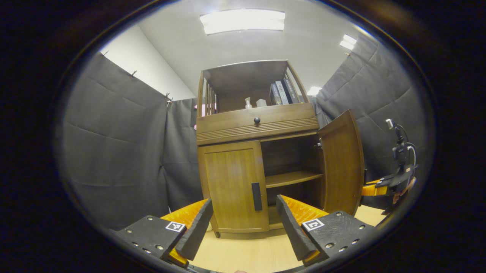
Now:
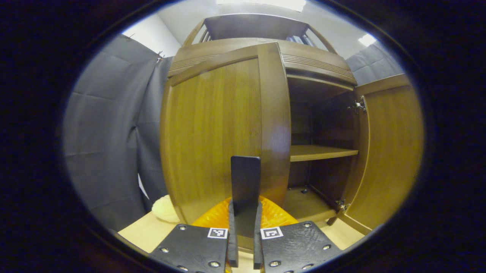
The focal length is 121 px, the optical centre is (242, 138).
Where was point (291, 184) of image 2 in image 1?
hidden
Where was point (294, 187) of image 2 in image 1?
hidden
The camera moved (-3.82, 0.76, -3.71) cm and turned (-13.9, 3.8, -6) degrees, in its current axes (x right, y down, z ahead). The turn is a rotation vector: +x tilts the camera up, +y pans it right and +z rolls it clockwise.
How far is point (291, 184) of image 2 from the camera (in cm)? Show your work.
In image 1: hidden, so can't triangulate
Depth ≈ 59.7 cm
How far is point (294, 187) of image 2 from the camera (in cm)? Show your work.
In image 1: hidden, so can't triangulate
Depth ≈ 59.4 cm
